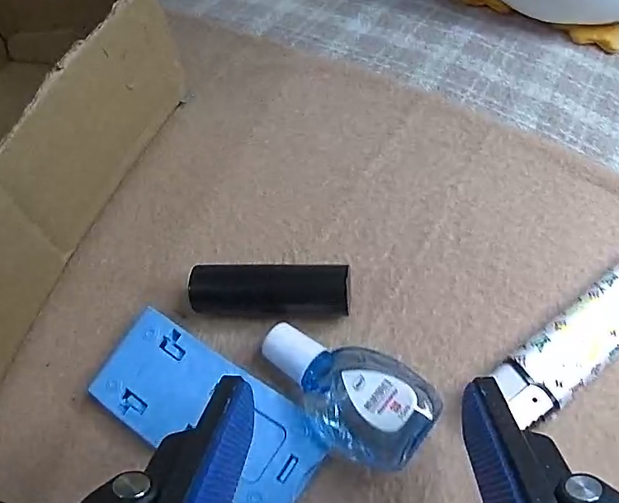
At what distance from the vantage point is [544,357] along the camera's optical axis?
0.140m

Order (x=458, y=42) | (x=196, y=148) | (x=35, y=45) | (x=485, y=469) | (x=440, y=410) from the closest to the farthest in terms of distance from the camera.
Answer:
(x=485, y=469)
(x=440, y=410)
(x=196, y=148)
(x=458, y=42)
(x=35, y=45)

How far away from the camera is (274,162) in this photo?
20.3 centimetres

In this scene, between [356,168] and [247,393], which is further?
[356,168]

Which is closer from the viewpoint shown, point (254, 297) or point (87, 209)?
point (254, 297)

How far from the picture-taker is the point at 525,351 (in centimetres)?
14.3

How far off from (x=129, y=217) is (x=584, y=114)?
203mm

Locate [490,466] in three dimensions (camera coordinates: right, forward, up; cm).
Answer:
(3.5, 8.9, -4.2)

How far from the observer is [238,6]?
0.885 feet

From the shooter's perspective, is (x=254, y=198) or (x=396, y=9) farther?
(x=396, y=9)

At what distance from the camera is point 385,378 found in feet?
0.453

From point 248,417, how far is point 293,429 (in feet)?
0.110

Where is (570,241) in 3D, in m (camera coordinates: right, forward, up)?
(0.095, 0.169, 0.004)

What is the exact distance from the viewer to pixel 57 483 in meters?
0.148

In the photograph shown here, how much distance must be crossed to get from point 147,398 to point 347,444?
0.216 feet

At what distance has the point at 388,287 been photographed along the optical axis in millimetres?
169

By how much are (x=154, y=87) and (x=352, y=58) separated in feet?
0.312

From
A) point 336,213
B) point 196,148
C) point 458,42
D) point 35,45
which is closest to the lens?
point 336,213

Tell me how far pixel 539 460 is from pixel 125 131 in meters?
0.184

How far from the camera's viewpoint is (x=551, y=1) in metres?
0.210

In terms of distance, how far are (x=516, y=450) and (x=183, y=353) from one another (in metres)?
0.110

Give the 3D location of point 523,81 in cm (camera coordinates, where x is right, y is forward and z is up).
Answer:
(9.9, 21.4, 8.0)

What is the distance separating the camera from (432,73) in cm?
22.2
